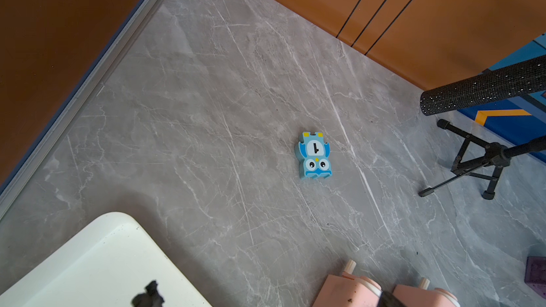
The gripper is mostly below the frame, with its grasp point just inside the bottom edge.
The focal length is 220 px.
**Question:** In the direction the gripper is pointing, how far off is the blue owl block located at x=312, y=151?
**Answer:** 26.6 centimetres

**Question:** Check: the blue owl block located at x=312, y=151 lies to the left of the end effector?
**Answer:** no

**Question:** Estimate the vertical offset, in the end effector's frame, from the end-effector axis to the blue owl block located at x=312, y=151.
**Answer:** down 3.2 centimetres

